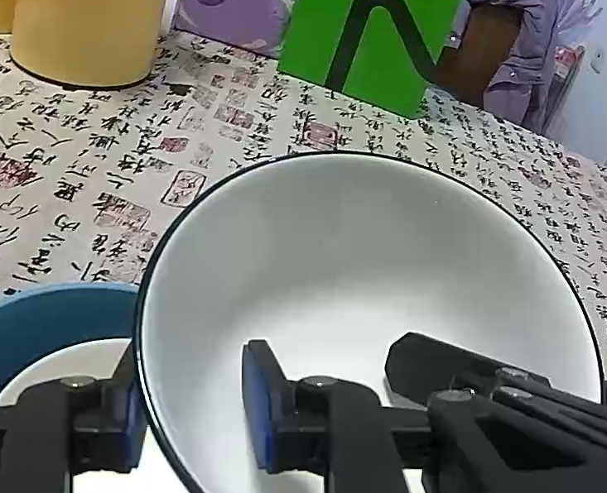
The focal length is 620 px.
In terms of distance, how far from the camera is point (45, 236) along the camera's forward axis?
14.29 inches

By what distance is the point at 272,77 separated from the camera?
2.262ft

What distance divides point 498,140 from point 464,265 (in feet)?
2.13

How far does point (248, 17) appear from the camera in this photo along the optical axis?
27.40 inches

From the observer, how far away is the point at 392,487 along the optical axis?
0.07m

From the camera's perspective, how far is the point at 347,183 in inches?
6.84

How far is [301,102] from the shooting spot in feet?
2.10

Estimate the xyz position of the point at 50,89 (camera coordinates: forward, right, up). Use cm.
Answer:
(50.2, -22.2, 13.8)

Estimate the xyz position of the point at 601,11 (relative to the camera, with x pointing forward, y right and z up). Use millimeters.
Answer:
(2012, 1150, 837)

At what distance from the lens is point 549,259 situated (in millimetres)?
164

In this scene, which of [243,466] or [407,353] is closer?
[243,466]

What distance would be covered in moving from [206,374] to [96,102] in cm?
42.9

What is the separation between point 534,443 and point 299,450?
1.56 inches

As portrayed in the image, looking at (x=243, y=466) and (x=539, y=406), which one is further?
(x=243, y=466)

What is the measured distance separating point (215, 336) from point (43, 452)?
82 millimetres

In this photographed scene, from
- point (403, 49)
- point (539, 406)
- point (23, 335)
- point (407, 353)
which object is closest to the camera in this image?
point (539, 406)

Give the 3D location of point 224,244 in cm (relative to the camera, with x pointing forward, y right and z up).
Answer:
(15.8, -2.0, 0.1)

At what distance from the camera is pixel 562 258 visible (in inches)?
22.80

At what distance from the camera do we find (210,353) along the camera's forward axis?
153 millimetres

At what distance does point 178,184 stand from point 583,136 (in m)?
1.87

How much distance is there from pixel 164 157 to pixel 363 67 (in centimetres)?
31.2

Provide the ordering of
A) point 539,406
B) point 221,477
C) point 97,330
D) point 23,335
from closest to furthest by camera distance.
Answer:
point 539,406, point 221,477, point 23,335, point 97,330

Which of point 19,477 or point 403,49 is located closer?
point 19,477
